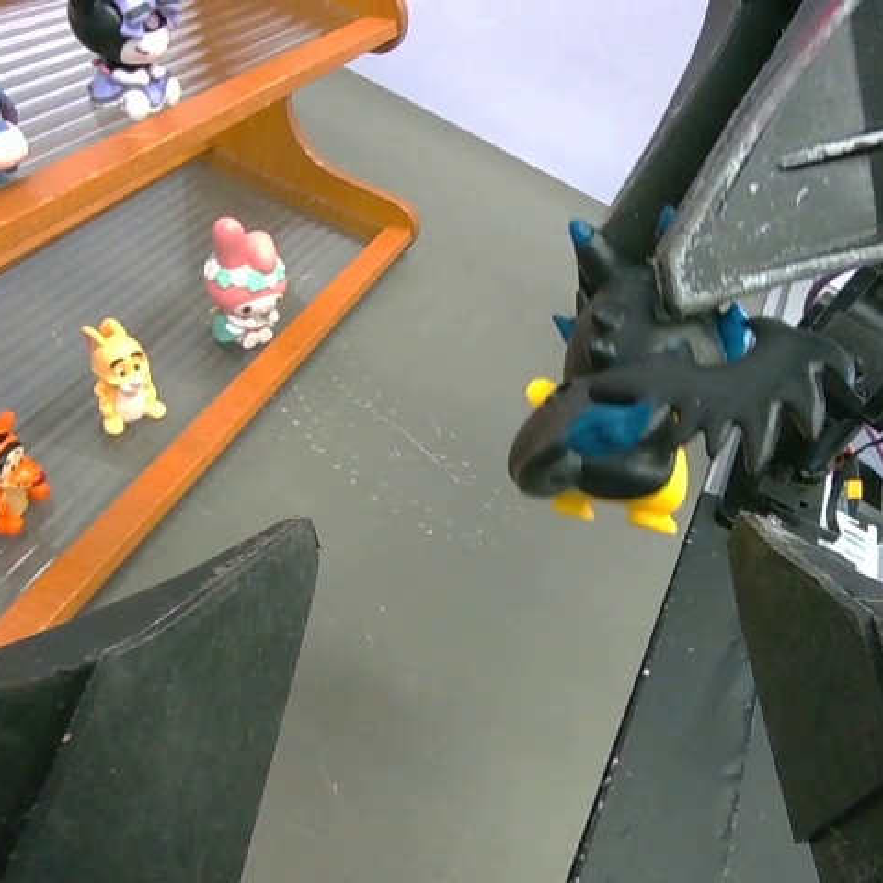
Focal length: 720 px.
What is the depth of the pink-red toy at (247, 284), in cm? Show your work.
Real span: about 4.1 cm
Opposite edges: (204, 275), (283, 293)
Span in pixels = sqrt((283 - 204)^2 + (293 - 275)^2) = 81 px
Depth = focal length * real span / span in pixels = 720 * 4.1 / 81 = 36.4 cm
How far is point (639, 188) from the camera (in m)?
0.166
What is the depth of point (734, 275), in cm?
14.3
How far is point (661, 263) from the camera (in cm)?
13.9
